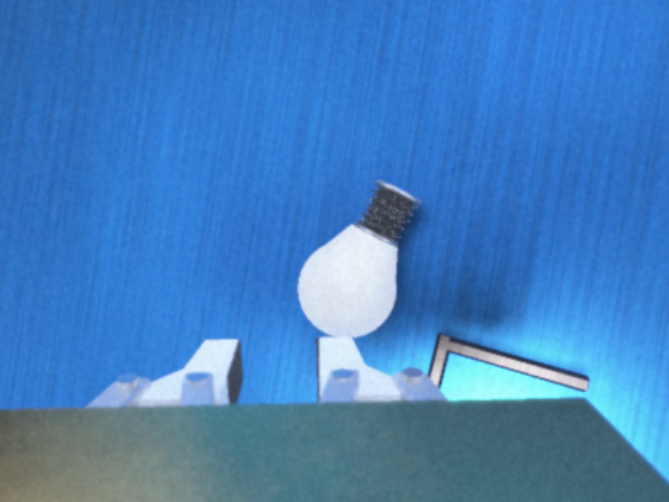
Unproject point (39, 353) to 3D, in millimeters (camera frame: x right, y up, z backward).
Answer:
(-132, -46, -225)

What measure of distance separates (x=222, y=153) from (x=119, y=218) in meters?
0.055

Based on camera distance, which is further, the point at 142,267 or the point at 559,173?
the point at 142,267

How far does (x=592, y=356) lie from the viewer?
0.168 metres

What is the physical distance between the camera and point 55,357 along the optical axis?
223 mm

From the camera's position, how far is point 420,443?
0.066m

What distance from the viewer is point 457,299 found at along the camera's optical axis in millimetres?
179

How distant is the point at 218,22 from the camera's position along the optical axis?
20.6 centimetres

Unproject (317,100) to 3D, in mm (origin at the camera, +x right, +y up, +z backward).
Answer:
(-7, 57, -194)

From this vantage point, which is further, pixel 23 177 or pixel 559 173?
pixel 23 177

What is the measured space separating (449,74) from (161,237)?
129 mm

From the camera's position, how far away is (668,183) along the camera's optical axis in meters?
0.164

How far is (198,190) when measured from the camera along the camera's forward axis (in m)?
0.207

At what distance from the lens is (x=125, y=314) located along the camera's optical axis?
21.4cm

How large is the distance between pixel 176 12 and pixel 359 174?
106 millimetres

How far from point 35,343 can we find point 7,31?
0.146 m
